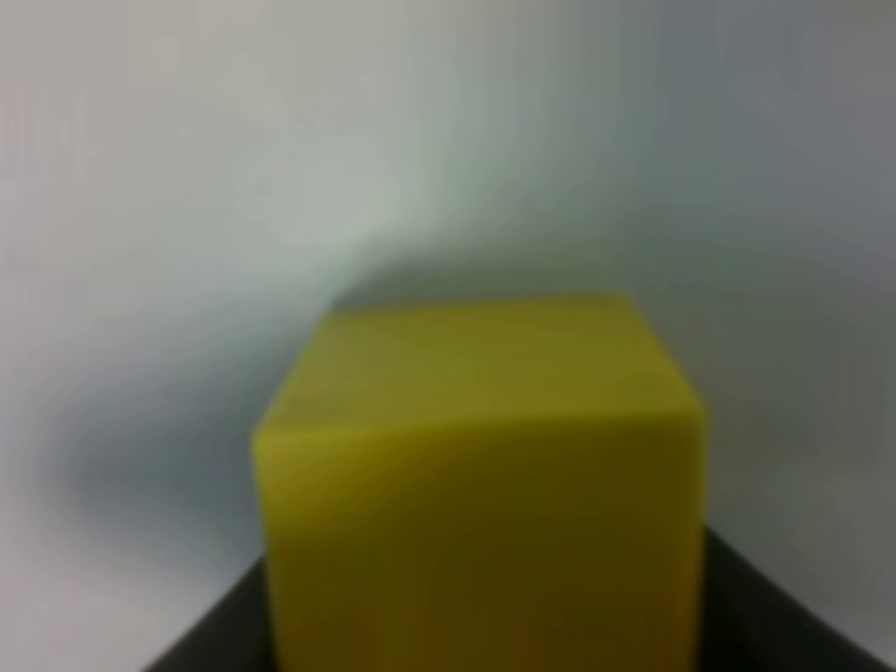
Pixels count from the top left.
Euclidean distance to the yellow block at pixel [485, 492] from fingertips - 4.2 cm.
